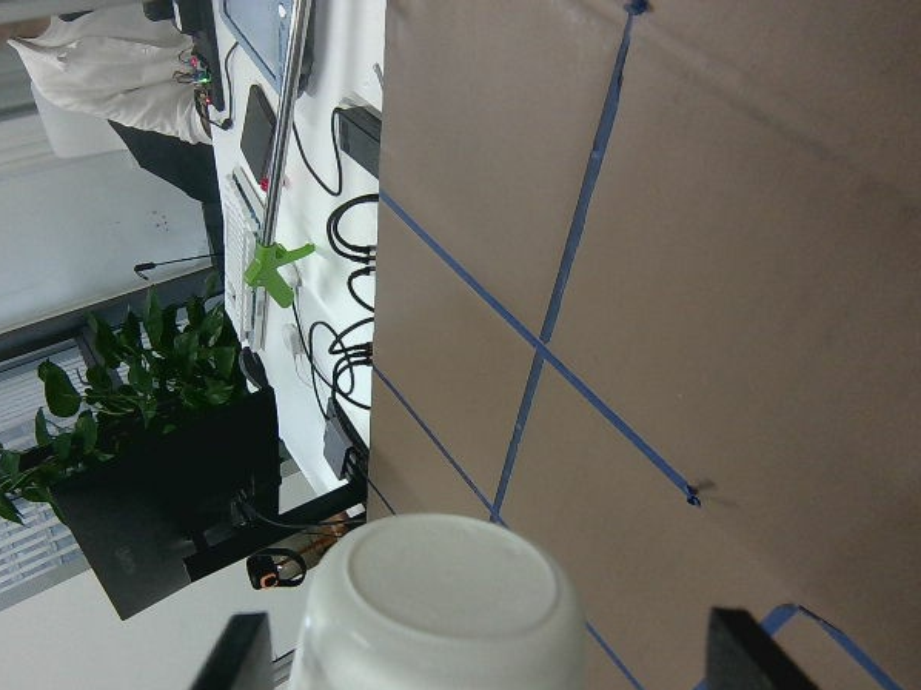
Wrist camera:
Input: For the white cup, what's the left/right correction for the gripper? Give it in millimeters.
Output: Left: 9mm.
